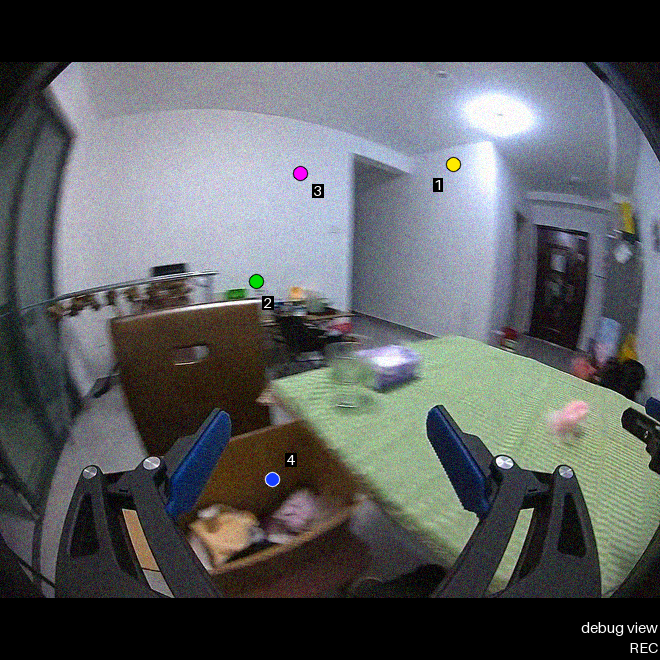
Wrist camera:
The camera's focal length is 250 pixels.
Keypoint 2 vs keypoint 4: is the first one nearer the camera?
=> No.
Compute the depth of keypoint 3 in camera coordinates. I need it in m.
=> 2.30
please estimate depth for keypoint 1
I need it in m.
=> 2.40
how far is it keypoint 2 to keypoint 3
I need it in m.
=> 1.29
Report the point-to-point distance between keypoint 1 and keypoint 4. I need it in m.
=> 3.67
